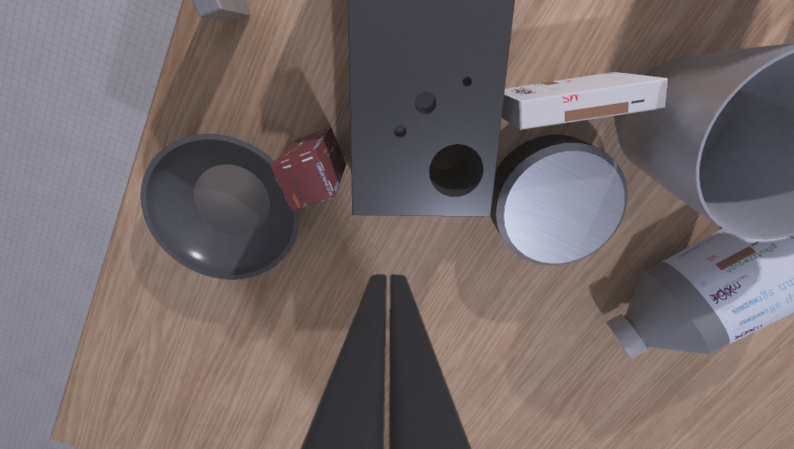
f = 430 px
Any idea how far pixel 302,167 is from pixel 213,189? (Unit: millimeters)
104 millimeters.

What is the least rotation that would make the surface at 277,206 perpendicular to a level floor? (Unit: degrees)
55 deg.

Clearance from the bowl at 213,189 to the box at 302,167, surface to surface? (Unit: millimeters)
7 millimeters.

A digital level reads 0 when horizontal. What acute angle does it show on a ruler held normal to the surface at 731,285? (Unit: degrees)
48 deg.

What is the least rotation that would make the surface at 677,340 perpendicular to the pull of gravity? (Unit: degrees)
36 deg.

